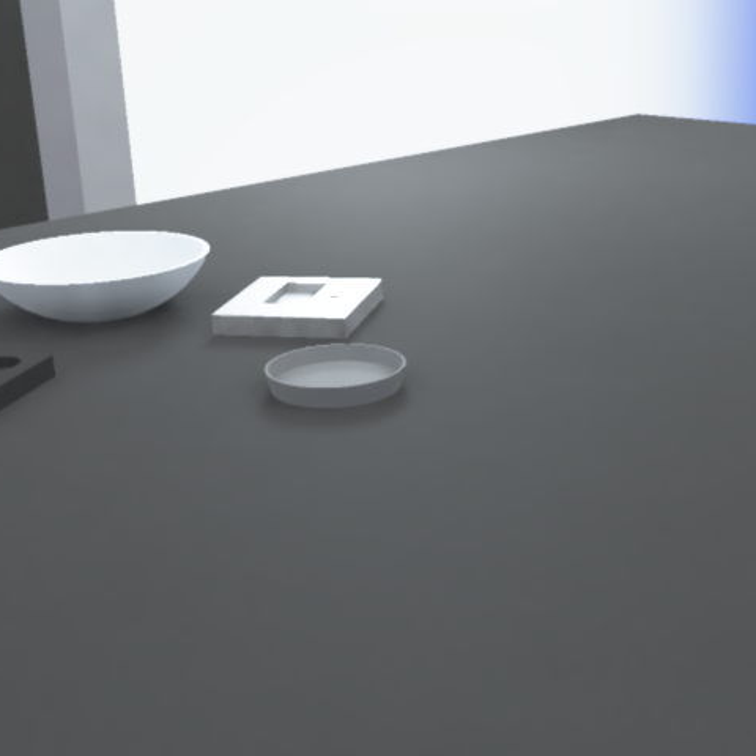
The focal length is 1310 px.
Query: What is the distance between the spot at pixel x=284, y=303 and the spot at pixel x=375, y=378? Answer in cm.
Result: About 14.9 centimetres
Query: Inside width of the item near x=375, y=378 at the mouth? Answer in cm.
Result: About 6.7 centimetres
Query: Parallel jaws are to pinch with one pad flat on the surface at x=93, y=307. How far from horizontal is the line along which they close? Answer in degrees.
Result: About 48 degrees
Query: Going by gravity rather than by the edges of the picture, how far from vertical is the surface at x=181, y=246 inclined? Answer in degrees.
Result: About 32 degrees
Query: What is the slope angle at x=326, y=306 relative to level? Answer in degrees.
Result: About 1 degree
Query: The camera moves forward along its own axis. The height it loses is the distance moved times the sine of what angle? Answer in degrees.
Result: About 19 degrees
